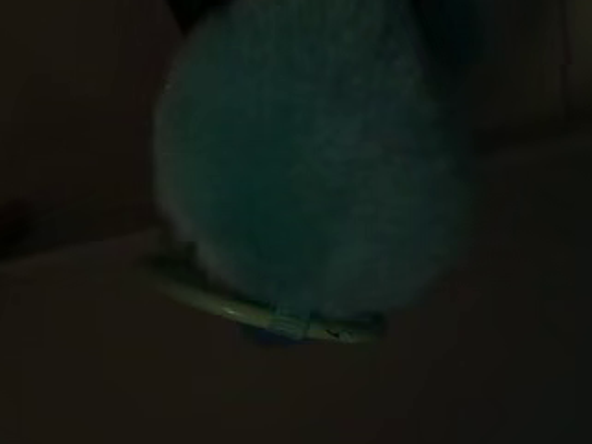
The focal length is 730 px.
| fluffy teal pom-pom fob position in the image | (316,153) |
